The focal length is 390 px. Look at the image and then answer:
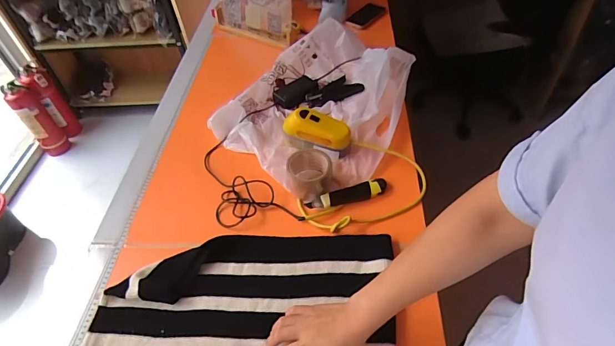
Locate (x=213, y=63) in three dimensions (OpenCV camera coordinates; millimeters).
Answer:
(-317, -370, 1306)

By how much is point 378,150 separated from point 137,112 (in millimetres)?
1858

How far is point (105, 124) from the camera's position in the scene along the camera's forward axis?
2.265 meters

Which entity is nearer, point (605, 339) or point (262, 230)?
point (605, 339)

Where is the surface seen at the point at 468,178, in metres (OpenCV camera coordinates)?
(0.823, 0.027, 1.975)

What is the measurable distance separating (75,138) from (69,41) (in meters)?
0.529

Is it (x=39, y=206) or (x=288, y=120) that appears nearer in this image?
(x=288, y=120)

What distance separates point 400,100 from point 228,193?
0.464 metres

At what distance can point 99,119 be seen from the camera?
88.87 inches

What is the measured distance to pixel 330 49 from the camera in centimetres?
111.6

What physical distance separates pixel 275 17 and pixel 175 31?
0.930 m

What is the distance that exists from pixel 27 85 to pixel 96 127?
0.416 m

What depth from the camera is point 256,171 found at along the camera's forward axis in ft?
2.715

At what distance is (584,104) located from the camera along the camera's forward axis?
0.314 meters

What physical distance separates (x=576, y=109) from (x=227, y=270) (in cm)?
57.5

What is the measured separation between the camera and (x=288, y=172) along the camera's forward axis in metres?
0.774

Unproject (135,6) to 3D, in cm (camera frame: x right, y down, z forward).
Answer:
(-82.9, -80.2, 186.8)

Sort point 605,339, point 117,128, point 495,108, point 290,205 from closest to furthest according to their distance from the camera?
point 605,339
point 290,205
point 495,108
point 117,128

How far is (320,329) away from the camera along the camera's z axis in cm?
53.8

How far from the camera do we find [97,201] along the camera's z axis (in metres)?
2.177

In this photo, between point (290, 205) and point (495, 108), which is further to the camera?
point (495, 108)

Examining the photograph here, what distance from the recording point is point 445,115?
1.933m

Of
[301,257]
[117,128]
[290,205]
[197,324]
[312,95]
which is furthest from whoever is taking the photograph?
[117,128]
